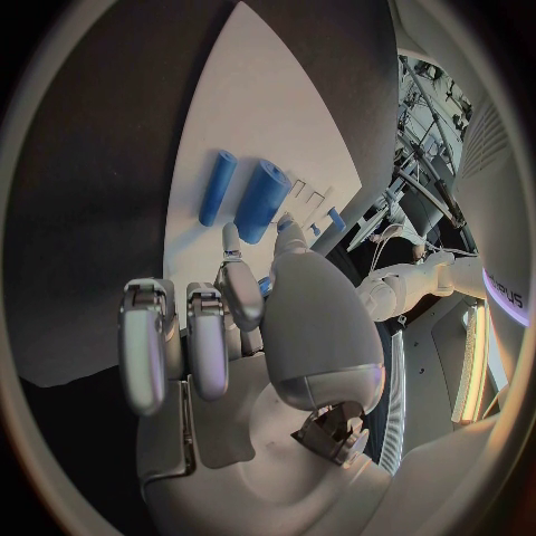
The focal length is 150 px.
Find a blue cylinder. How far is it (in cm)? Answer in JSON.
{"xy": [223, 168], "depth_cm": 8.9}
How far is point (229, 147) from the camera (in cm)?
9.4
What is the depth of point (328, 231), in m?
0.44
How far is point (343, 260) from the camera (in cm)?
220.4
